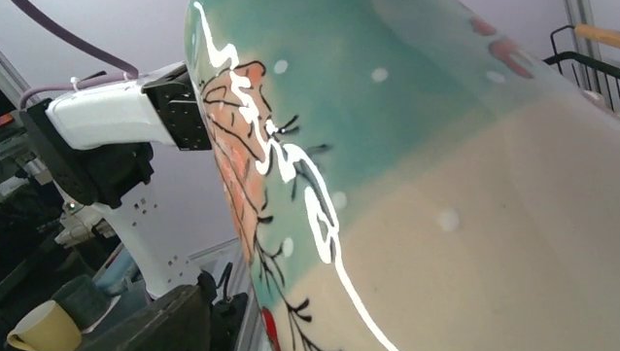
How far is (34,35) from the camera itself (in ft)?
2.68

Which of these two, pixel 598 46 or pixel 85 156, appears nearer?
pixel 85 156

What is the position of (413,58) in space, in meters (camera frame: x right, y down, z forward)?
(0.019, -0.021, 0.072)

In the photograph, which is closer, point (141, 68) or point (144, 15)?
point (144, 15)

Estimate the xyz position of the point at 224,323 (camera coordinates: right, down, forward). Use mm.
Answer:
(-141, 248, 730)

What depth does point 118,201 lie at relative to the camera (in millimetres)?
490

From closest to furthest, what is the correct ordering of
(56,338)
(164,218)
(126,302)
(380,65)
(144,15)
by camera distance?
(380,65) → (164,218) → (144,15) → (56,338) → (126,302)

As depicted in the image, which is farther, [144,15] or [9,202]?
[9,202]

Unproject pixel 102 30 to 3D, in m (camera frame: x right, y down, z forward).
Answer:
(-0.380, -0.268, 0.793)

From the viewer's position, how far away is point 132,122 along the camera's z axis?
1.168ft

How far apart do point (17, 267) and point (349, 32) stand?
4.27 m

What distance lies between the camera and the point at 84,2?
2.528 feet

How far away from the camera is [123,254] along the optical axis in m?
1.13

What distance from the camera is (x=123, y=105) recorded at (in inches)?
13.82

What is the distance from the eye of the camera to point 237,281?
84.8cm

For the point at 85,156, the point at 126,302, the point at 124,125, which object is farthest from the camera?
the point at 126,302

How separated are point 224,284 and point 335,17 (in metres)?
0.82

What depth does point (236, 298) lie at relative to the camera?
77.8 cm

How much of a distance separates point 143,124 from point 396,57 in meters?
0.32

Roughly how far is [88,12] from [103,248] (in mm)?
1048

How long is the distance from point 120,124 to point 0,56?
2.194 feet

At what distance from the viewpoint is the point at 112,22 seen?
78.3 centimetres

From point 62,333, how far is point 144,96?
0.79 meters
